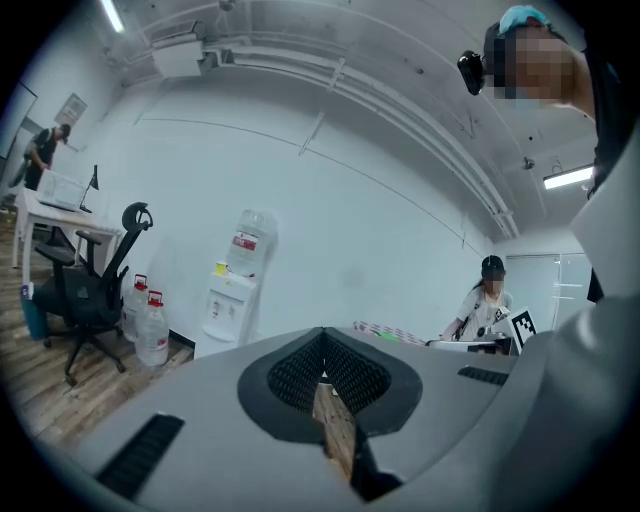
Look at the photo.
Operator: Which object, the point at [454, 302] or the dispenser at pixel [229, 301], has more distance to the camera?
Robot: That would be the point at [454, 302].
